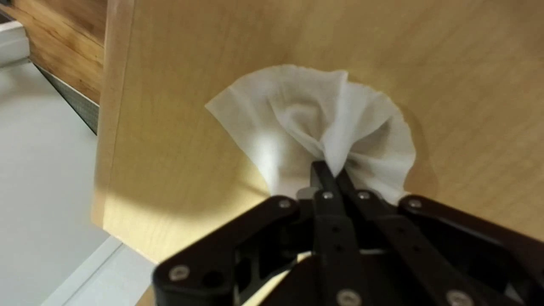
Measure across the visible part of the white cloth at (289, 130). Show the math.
True size ≈ 10.0 cm
Endpoints: (221, 125), (412, 140)
Apparent size = √((412 − 221)² + (140 − 125)²) = 192 px
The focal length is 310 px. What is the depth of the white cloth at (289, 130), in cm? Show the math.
Depth = focal length × true size / apparent size = 310 × 10.0 / 192 = 16.1 cm
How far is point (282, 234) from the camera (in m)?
0.119
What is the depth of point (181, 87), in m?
0.180
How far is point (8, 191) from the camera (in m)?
1.064
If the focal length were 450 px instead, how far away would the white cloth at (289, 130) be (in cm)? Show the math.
Depth = focal length × true size / apparent size = 450 × 10.0 / 192 = 23.4 cm
